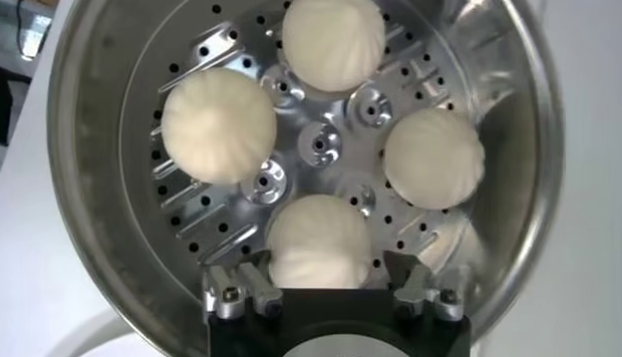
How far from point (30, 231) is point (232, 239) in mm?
261

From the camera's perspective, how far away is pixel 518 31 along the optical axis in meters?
0.224

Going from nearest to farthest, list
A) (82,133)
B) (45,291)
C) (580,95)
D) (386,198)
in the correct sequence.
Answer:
(82,133), (386,198), (45,291), (580,95)

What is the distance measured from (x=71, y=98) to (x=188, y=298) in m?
0.133

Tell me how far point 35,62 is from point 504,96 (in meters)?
1.034

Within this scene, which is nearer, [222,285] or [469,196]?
[222,285]

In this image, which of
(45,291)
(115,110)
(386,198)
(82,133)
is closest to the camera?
(82,133)

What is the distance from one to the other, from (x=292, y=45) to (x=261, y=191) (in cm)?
10.5

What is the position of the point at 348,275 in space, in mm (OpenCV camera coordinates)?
(27, 70, 241)

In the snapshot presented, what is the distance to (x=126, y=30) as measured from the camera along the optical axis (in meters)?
0.200

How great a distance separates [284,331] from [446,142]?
17.8 centimetres

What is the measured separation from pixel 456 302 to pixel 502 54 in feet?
0.620

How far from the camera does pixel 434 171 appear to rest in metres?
0.243

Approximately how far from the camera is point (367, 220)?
0.262 metres

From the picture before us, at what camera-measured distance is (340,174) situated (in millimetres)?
259

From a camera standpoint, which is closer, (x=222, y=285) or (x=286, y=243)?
(x=222, y=285)

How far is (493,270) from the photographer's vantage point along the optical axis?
228mm

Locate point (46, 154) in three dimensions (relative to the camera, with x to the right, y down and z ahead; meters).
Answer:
(-0.284, -0.025, 0.356)

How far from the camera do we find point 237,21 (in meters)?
0.249

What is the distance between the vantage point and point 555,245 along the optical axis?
0.457m

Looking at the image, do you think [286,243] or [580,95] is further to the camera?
[580,95]

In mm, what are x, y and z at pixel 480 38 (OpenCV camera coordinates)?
(128, -106, 251)

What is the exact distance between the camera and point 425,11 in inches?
10.52
